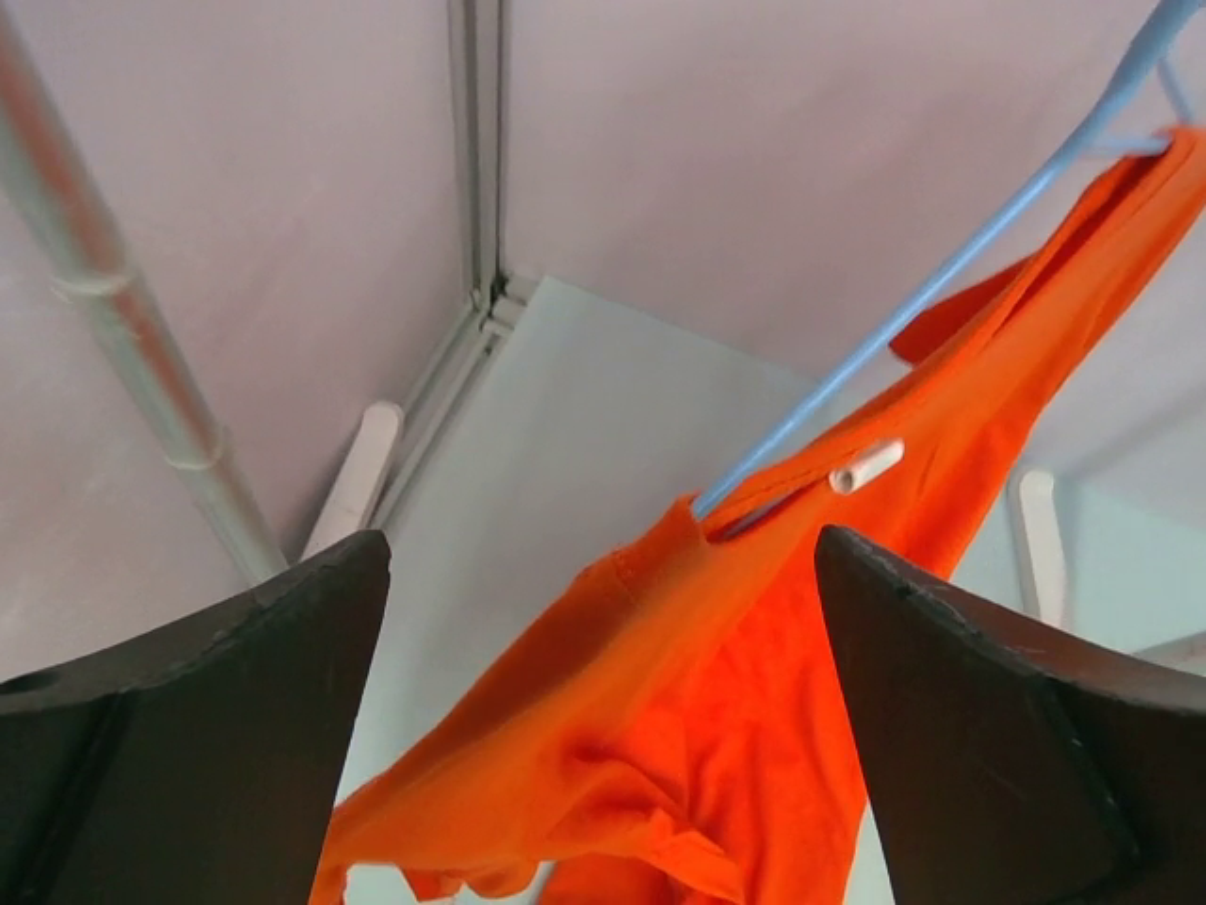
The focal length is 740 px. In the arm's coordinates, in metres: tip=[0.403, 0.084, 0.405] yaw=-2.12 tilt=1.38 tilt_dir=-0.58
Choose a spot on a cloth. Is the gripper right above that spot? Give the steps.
Cloth: at (654, 745)
Spot straight below the gripper: (534, 764)
Gap right in the image ≈ 0.077 m
Gap up in the image ≈ 0.008 m
Image right, in the arm's axes = (cos(yaw), sin(yaw)) = (cos(-2.12), sin(-2.12)) = (-0.522, -0.853)
Image up, in the arm's axes = (-sin(yaw), cos(yaw)) = (0.853, -0.522)
Move = gap right × image right + gap up × image up = 0.077 × (-0.522, -0.853) + 0.008 × (0.853, -0.522) = (-0.033, -0.070) m
New position = tip + move = (0.403, 0.084) + (-0.033, -0.070) = (0.370, 0.014) m
Distance to move = √((-0.033)² + (-0.070)²) = 0.077 m
Lined up (within 0.02 m)? 0.077 ≥ 0.02, so no
